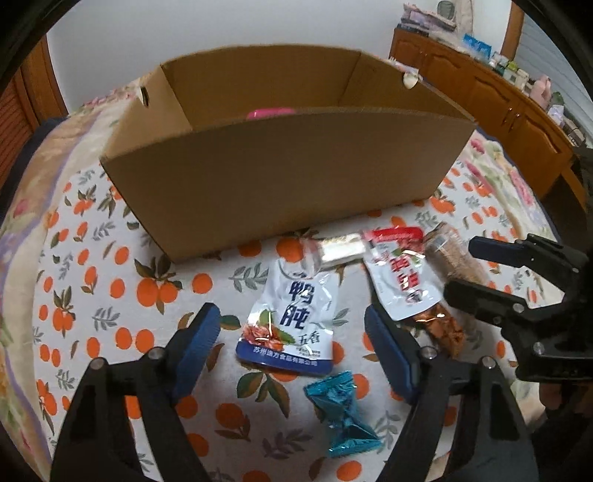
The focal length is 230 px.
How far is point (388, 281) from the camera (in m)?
0.188
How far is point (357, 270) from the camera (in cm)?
19.8
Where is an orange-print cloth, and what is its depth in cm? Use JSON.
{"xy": [110, 297], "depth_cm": 16.3}
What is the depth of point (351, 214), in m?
0.220
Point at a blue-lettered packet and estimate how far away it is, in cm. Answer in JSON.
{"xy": [287, 333], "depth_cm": 15.1}
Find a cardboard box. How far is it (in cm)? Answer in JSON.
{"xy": [208, 180], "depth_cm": 12.1}
